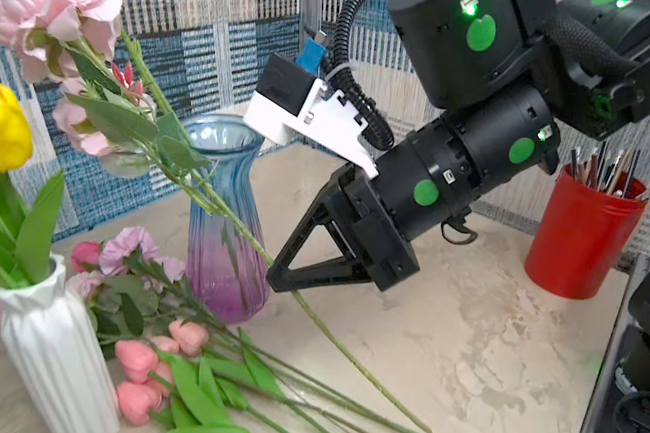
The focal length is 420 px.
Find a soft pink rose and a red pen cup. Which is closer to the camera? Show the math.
Soft pink rose: at (48, 7), depth ≈ 23.0 cm
Red pen cup: at (590, 220), depth ≈ 55.0 cm
Compare the depths: 23.0 < 55.0
Closer: soft pink rose
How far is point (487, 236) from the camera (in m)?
0.730
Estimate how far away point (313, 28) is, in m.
0.975
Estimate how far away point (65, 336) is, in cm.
32.2
